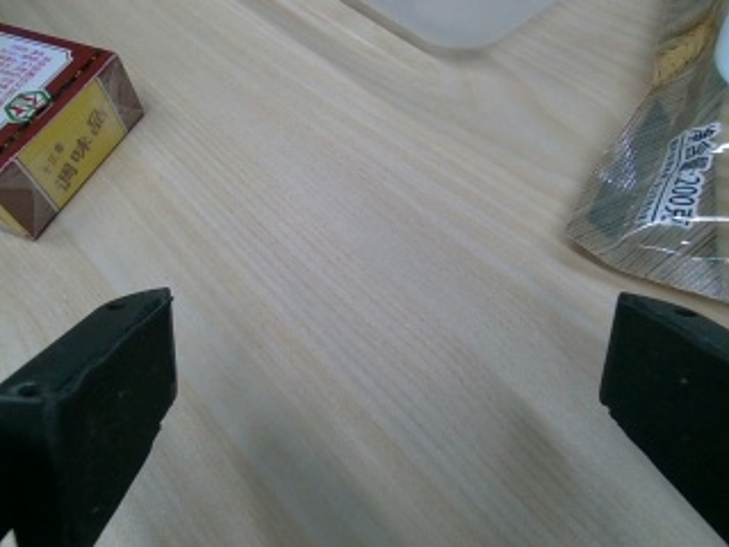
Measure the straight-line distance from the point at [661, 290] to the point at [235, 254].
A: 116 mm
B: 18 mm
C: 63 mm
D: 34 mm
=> A
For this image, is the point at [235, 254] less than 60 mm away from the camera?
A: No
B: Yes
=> A
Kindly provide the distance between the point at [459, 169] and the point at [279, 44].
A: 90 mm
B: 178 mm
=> A
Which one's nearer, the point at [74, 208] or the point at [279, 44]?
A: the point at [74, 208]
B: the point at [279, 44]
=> A
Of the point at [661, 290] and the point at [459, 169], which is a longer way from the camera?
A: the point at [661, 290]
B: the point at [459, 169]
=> B
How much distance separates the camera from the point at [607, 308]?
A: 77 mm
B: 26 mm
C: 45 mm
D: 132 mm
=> D
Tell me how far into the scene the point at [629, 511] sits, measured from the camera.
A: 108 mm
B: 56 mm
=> A
